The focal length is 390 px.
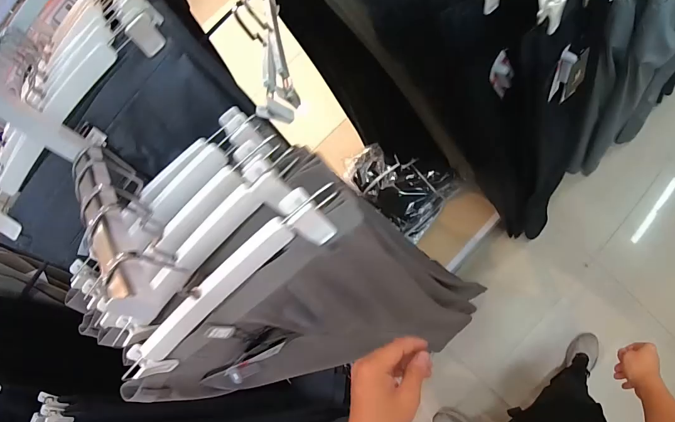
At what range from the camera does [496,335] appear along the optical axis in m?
1.21

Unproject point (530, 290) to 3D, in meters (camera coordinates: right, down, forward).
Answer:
(0.677, 0.277, 1.219)

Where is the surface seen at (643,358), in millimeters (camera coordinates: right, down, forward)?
(448, 215, 409)

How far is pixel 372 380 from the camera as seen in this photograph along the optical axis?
0.33 meters

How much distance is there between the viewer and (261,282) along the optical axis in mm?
355

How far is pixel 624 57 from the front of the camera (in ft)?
2.15

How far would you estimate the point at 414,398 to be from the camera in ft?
1.08

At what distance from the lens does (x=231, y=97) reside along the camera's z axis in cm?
50.6

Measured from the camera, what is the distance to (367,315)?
56.4 cm

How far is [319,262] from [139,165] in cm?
27.6

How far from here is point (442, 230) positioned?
138.5 cm

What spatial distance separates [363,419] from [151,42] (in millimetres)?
440

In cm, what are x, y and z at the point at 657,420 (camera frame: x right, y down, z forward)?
(39.4, 26.5, 30.8)

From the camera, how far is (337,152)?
1.57 meters
